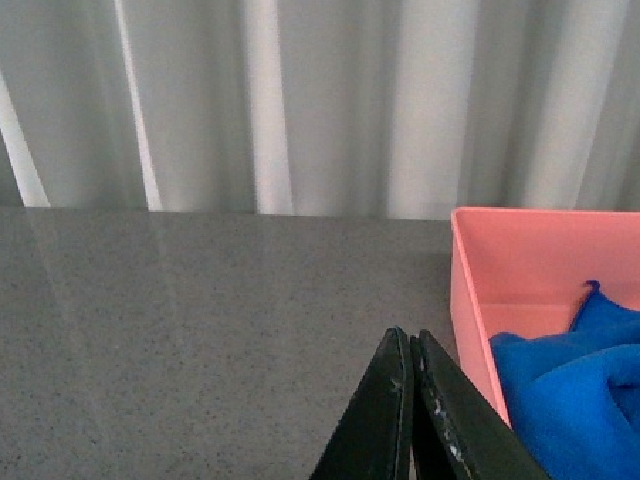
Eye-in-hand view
Which one is deeper in the image, the surface at (355,409) or the surface at (422,175)?
The surface at (422,175)
What's the distance from my viewpoint to the surface at (318,102)? Roughly is fine.
63 cm
Does the surface at (280,423) lie farther from the camera than the surface at (490,413)? (Y/N)
Y
How much distance separates the camera from the surface at (247,78)? Roughly is fine.
64 cm
What's the depth of the surface at (402,394) in this frame? Roughly is fine.
8 cm
Next, the distance between the surface at (422,175) and the surface at (280,423). Roughly is fine.
36 cm
